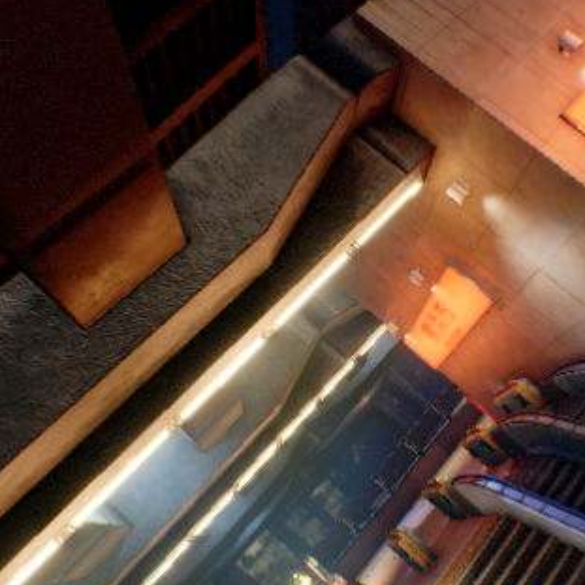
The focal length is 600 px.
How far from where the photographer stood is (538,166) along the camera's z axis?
10937mm

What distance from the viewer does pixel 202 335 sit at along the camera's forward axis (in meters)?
11.2

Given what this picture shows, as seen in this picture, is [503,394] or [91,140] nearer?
[91,140]

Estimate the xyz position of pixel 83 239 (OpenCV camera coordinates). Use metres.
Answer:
(-2.62, -0.67, 8.25)

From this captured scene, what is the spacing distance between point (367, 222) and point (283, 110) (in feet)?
9.36

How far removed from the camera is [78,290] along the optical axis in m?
8.96

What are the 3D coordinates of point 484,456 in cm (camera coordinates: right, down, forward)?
(572, 485, 1708)

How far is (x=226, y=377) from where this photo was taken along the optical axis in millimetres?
11704

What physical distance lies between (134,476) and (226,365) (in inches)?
500

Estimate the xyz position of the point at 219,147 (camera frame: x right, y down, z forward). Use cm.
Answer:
(-122, -257, 1106)

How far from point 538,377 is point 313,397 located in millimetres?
10584

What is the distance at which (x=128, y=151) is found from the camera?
7.70 meters

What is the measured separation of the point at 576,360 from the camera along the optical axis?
46.9 feet

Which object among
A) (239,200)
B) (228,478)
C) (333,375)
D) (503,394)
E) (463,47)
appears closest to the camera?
(239,200)

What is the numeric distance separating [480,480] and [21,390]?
9288 millimetres

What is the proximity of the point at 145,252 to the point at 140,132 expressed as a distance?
2.47 metres

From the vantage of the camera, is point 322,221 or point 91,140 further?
point 322,221

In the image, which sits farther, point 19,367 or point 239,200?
point 239,200

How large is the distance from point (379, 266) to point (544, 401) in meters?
6.56

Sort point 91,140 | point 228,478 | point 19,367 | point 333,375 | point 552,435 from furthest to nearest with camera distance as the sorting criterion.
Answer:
point 333,375 → point 228,478 → point 552,435 → point 19,367 → point 91,140

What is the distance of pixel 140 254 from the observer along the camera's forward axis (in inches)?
377

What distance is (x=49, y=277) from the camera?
8.26 meters

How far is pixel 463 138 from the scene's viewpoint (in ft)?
39.4
